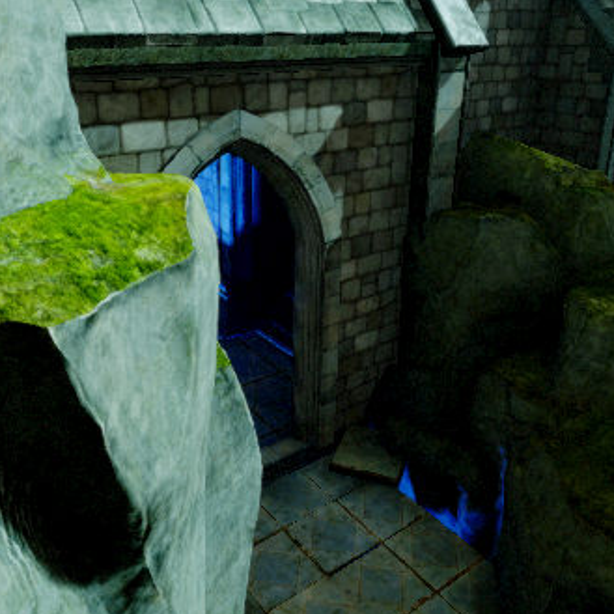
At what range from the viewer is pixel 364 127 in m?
8.29

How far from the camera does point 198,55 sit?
611 centimetres

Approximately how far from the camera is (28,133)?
2.42m

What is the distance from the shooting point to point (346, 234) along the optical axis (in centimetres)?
879

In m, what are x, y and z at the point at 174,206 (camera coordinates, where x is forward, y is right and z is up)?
(2.76, -0.64, 0.49)

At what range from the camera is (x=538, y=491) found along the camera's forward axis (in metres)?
7.33

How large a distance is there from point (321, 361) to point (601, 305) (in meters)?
3.77

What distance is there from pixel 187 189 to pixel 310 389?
6.78 meters

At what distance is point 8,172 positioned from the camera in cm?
228

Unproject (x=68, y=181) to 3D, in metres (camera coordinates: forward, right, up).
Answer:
(2.64, -1.12, 0.59)

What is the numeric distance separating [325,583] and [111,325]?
6.64 m

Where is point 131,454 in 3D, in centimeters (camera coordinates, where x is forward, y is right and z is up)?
(224, -66, -53)

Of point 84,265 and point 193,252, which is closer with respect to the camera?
point 84,265

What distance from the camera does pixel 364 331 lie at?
981 centimetres

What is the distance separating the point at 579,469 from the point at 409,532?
2.51 m

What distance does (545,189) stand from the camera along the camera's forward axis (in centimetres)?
903

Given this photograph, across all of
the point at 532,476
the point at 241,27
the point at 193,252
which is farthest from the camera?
the point at 532,476

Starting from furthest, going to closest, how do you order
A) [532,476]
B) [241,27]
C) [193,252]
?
[532,476]
[241,27]
[193,252]

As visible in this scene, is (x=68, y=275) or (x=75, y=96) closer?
(x=68, y=275)

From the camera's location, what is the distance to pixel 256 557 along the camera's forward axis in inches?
319

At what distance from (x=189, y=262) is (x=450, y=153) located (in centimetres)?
746

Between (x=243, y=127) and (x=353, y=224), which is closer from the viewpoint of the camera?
(x=243, y=127)

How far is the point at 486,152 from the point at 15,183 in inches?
346
